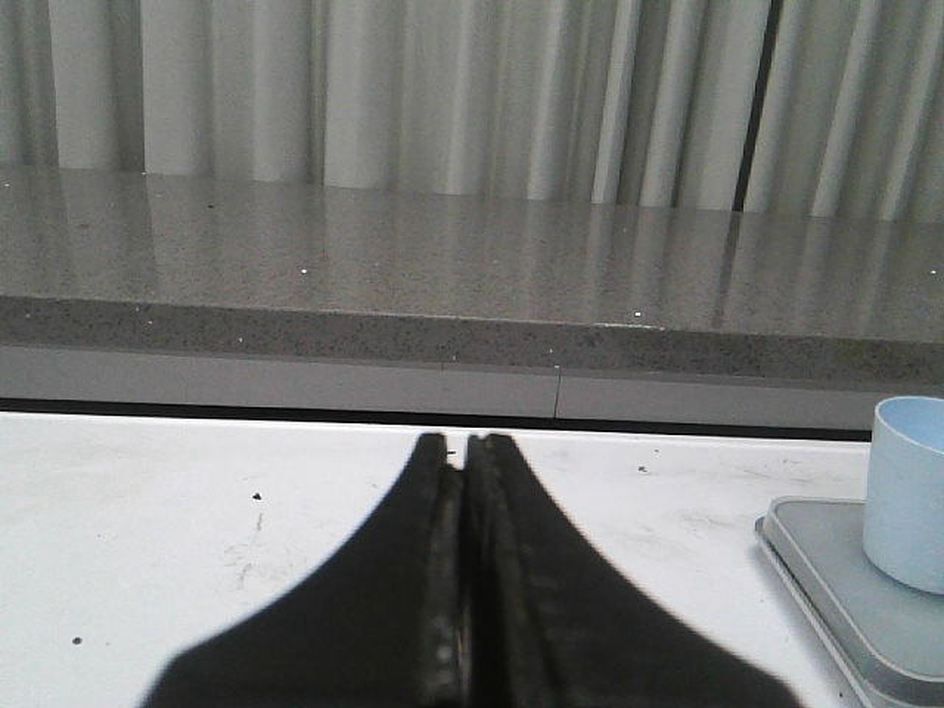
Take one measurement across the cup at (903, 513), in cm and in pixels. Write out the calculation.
True size: about 9.6 cm
Opposite edges: (903, 397), (903, 581)
Apparent size = 581 - 397 = 184 px
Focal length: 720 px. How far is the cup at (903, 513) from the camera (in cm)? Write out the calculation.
Depth = focal length * true size / apparent size = 720 * 9.6 / 184 = 37.6 cm
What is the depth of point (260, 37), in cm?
104.4
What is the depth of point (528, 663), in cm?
6.5
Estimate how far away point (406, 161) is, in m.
1.162
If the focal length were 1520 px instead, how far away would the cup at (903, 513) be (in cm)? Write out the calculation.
Depth = focal length * true size / apparent size = 1520 * 9.6 / 184 = 79.3 cm
